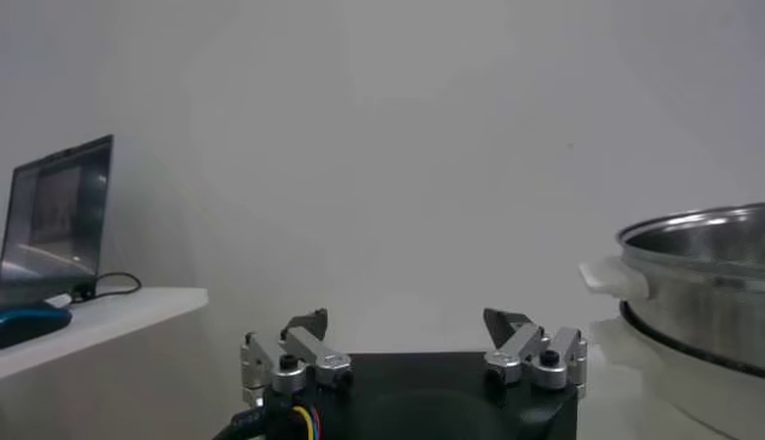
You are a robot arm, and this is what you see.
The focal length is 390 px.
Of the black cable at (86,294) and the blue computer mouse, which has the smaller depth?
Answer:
The blue computer mouse.
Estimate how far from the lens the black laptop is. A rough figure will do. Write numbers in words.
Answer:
Seven hundred thirty-five millimetres.
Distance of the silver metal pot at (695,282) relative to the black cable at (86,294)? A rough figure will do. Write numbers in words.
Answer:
Seven hundred eight millimetres.
